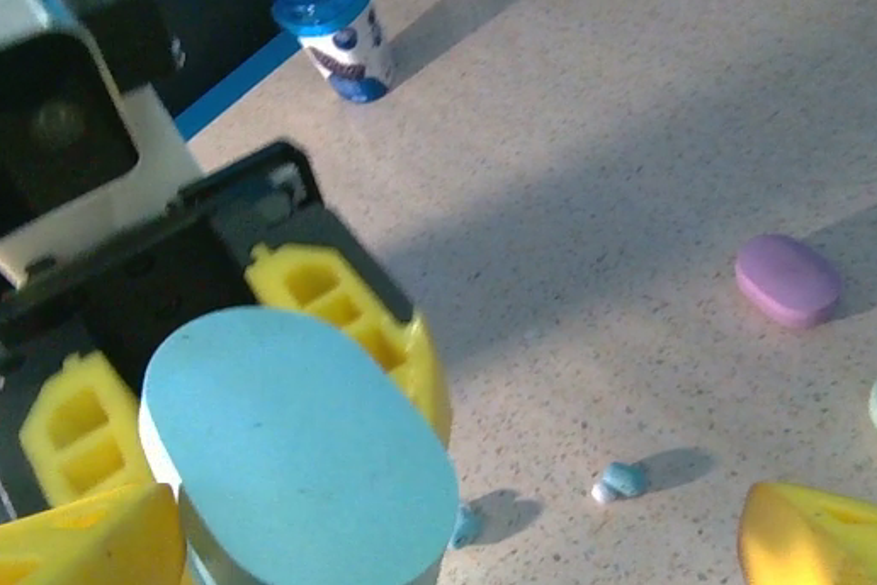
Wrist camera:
answer left or right: which way must the purple case seen at (787, 279) move to be horizontally centred in the image?
=> left
Would you say the purple case seen at (787, 279) is narrower than 12 centimeters? (Y/N)
=> Y
